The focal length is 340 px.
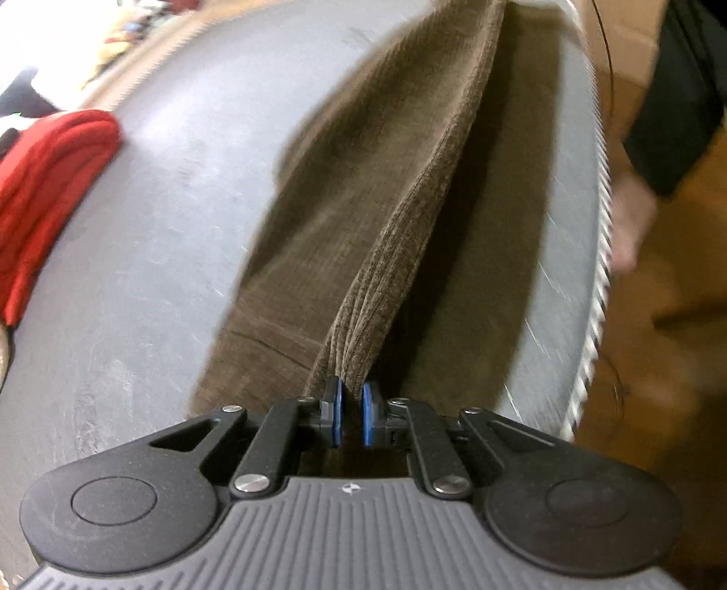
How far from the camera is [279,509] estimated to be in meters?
0.056

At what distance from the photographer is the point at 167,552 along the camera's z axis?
3.9cm

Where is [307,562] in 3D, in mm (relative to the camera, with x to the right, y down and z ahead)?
(-9, 43, 44)

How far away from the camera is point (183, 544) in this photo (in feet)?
0.137

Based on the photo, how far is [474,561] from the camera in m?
0.043

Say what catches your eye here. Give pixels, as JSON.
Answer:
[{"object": "folded cloth", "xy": [50, 190]}, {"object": "pants", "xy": [364, 217]}, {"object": "mattress", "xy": [181, 227]}]

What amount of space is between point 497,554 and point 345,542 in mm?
27

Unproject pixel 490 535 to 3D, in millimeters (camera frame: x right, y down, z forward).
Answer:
(24, 42, 48)

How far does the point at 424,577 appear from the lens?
1.60 inches

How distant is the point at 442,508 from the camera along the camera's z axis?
0.188 feet

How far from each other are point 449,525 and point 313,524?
25 mm

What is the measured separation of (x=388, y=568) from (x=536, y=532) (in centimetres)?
2.8

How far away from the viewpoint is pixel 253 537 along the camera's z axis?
48 mm

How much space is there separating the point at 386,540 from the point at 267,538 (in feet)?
0.069

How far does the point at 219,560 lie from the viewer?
0.041 meters
